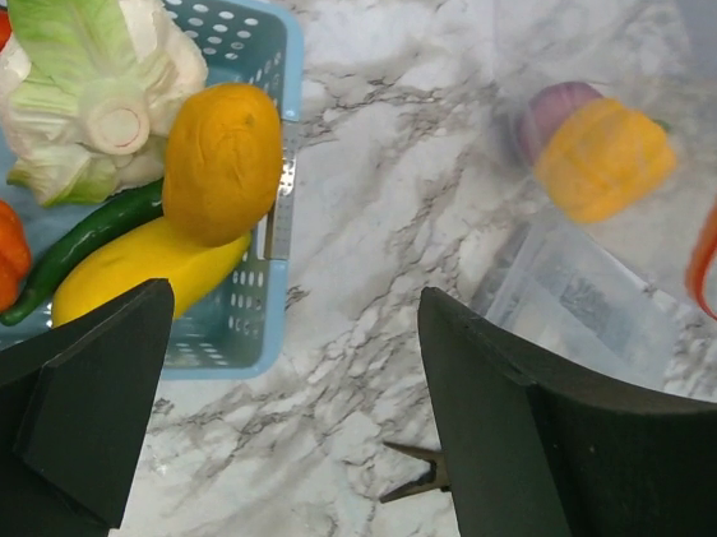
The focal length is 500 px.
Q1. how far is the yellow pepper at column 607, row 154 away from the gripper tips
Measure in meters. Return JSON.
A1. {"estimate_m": 0.304}

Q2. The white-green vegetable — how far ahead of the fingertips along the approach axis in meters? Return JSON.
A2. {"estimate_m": 0.132}

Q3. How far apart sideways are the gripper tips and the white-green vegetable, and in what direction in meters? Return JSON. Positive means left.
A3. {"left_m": 0.100}

